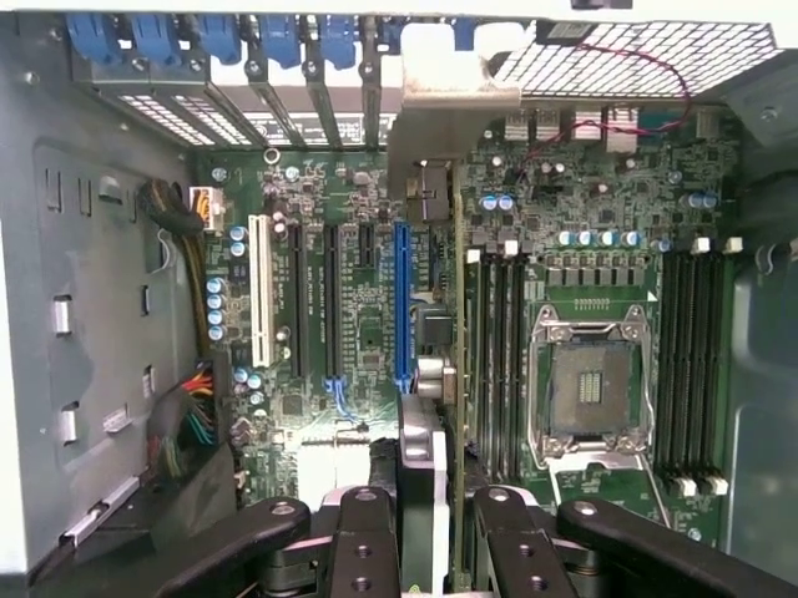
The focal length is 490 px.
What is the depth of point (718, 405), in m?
0.31
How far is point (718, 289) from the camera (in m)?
0.29
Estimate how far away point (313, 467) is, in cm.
29.1
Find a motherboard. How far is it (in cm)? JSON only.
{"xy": [596, 262], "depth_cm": 29.3}
